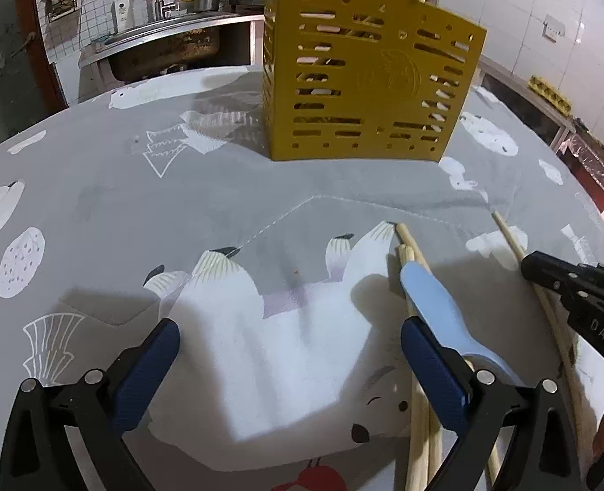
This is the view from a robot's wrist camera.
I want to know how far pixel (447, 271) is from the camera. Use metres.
0.145 m.

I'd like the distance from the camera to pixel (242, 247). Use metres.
0.142 m.

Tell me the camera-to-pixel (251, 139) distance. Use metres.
0.197 m.

